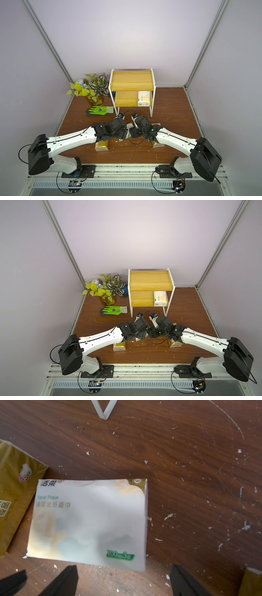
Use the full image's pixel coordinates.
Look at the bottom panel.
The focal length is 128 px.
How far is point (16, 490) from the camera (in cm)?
19.2
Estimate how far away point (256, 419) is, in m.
0.176
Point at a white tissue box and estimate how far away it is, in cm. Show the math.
Location: (88, 523)
Edges: (32, 517), (147, 525)
Size in pixels = √((147 - 32)² + (525 - 517)²) = 115 px
True size ≈ 13.1 cm
Depth = focal length × true size / size in pixels = 128 × 13.1 / 115 = 14.6 cm
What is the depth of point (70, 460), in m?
0.231
